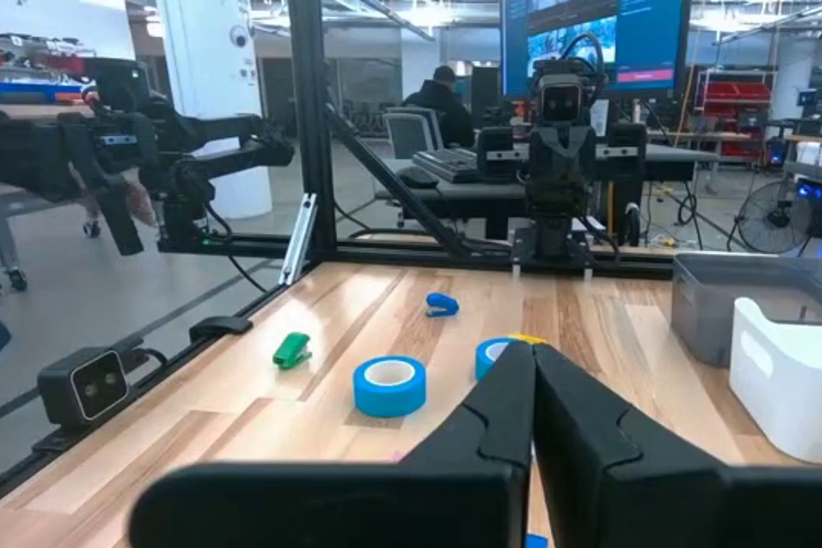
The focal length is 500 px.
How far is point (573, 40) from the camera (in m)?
1.114
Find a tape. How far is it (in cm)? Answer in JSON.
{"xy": [389, 375], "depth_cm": 43.5}
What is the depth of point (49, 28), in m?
3.296
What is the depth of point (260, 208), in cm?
391.2
